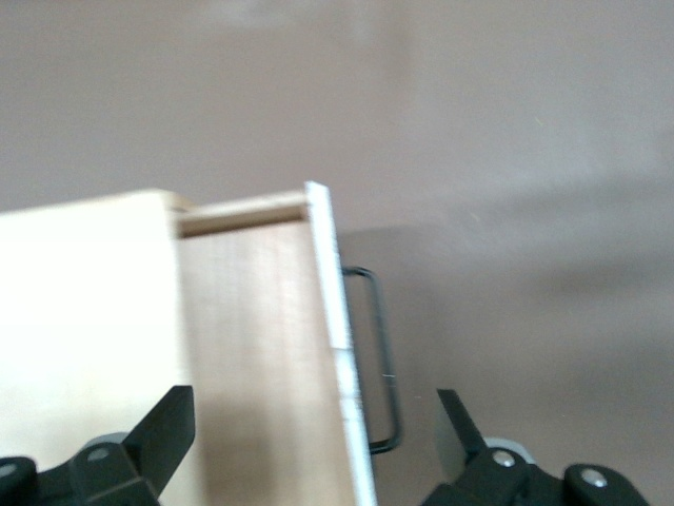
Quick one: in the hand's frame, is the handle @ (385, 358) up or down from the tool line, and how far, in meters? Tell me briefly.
It's 0.096 m down.
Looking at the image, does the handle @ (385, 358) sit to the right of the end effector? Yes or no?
yes
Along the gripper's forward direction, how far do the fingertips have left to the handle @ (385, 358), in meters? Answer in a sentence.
Counting only the direction the gripper points, the handle @ (385, 358) is ahead of the jaw tips by 0.342 m.
